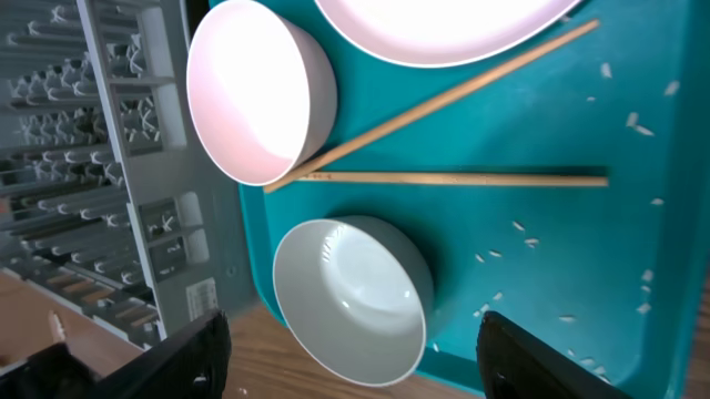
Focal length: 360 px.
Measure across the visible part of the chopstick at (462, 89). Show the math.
Physical span ≈ 24.2 cm
Opposite edges: (264, 189), (598, 22)
Apparent span = √((598 − 264)² + (189 − 22)²) = 373 px
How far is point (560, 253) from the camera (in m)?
0.200
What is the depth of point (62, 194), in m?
0.523
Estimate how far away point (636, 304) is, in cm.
18.7
